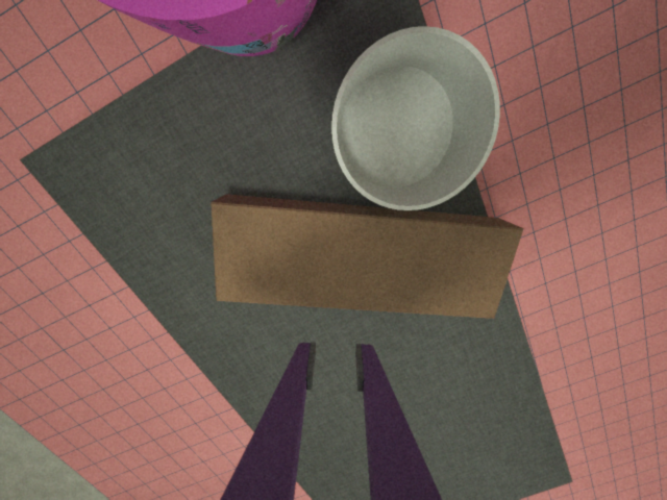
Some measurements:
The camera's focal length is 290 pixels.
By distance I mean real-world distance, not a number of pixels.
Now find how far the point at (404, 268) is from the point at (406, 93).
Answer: approximately 3.3 in
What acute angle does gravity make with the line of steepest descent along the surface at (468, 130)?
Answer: approximately 7 deg
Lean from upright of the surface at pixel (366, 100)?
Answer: approximately 90 deg
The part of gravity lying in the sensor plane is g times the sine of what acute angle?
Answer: approximately 20 deg
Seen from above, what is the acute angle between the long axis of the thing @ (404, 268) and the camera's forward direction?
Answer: approximately 80 deg
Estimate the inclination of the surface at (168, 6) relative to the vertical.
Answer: approximately 90 deg
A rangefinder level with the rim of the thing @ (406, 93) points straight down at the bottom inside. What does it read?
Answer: approximately 1.2 in
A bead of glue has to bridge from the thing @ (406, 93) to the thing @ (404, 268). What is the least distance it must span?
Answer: approximately 0.3 in
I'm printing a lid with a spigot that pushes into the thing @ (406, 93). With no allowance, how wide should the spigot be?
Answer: approximately 2.4 in
